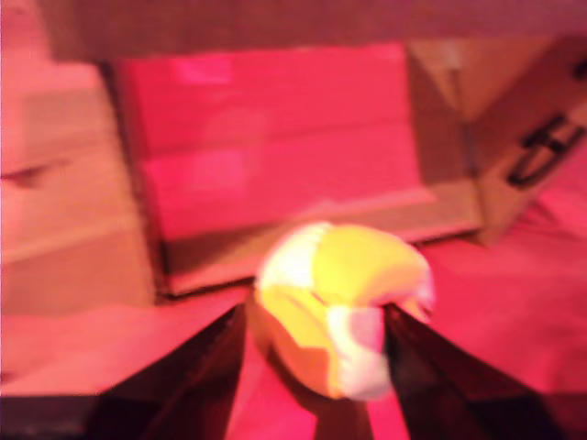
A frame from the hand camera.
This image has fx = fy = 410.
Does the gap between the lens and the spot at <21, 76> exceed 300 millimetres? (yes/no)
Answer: no
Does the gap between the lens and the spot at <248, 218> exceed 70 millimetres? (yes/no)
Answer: yes
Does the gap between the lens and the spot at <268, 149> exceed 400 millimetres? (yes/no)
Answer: no
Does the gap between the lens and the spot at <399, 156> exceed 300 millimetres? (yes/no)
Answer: no
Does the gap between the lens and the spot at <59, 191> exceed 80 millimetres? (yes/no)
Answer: yes
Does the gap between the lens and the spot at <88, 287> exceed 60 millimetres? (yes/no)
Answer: yes
